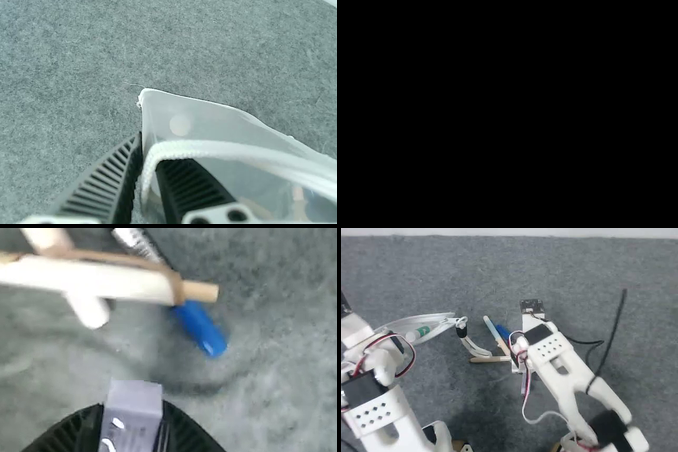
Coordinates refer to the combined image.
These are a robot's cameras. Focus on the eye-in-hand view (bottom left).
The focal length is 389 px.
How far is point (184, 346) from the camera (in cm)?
16.1
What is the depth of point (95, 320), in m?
0.151
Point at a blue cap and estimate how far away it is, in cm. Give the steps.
Pixel: (200, 326)
Edges: (182, 304), (221, 353)
Size in the image = sqrt((221 - 182)^2 + (353 - 304)^2) = 63 px
Actual size: about 2.5 cm
Depth = focal length * actual size / size in the image = 389 * 2.5 / 63 = 15.4 cm
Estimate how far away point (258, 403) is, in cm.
17.0
